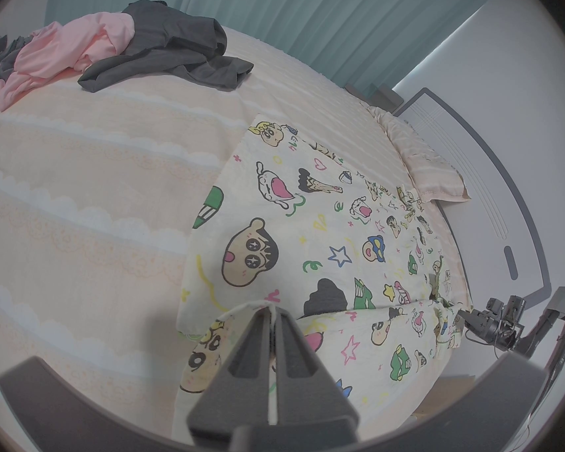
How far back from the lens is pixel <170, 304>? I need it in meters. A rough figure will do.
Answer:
0.08m
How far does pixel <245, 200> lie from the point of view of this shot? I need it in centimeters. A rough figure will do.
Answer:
13cm
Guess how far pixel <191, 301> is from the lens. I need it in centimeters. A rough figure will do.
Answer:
9cm
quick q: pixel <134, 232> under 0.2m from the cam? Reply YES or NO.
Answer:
YES
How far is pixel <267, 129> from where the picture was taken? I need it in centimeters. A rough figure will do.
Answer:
20cm
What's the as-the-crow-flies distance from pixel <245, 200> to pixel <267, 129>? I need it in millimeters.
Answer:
124mm
